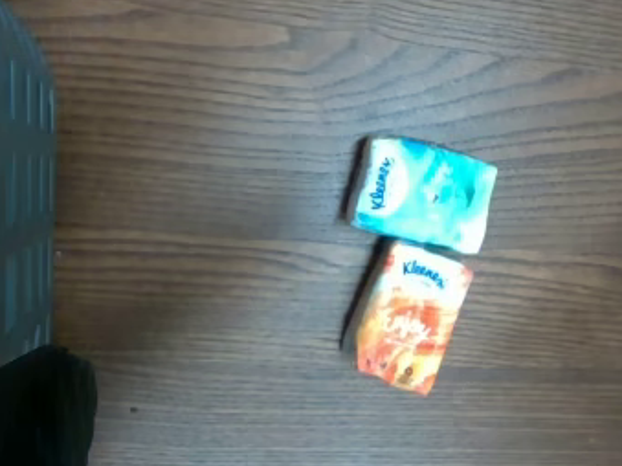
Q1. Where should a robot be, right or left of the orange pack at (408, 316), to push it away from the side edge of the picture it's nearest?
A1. Right

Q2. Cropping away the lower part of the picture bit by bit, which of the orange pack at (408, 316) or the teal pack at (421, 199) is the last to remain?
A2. The teal pack

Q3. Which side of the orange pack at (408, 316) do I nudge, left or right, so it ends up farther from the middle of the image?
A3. Left

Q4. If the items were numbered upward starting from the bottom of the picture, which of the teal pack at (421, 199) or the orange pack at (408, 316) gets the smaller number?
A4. The orange pack

